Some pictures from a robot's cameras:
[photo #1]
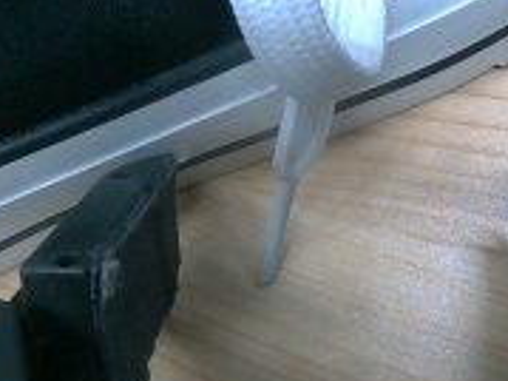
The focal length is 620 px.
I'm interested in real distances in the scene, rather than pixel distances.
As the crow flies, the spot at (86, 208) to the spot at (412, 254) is 6cm.
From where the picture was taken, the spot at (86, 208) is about 8cm away.
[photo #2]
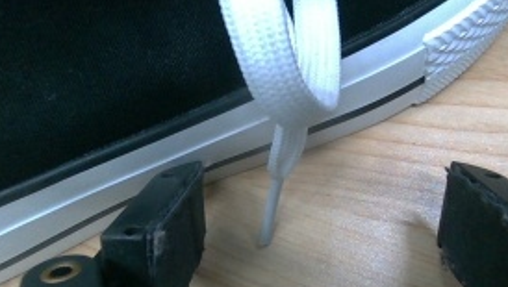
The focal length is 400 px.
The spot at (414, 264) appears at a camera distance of 10cm.
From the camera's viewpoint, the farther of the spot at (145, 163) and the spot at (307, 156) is the spot at (307, 156).
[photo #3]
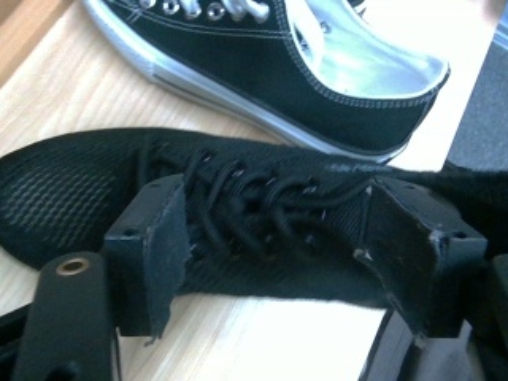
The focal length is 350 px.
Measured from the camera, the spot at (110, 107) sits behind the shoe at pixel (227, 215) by 8cm.
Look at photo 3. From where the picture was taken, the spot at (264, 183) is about 15cm away.
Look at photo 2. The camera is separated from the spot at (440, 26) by 11cm.
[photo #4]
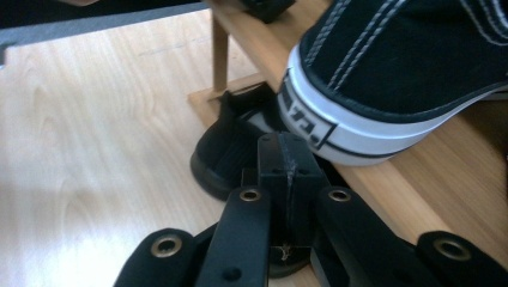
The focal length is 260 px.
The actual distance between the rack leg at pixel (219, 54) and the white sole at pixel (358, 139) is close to 25cm.
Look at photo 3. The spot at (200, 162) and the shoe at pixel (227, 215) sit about 3cm from each other.
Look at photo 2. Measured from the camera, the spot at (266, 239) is 11cm away.
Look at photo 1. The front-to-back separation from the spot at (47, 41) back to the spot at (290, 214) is 3cm.
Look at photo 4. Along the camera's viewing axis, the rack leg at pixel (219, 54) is 32cm out.
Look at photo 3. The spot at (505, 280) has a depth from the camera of 6cm.
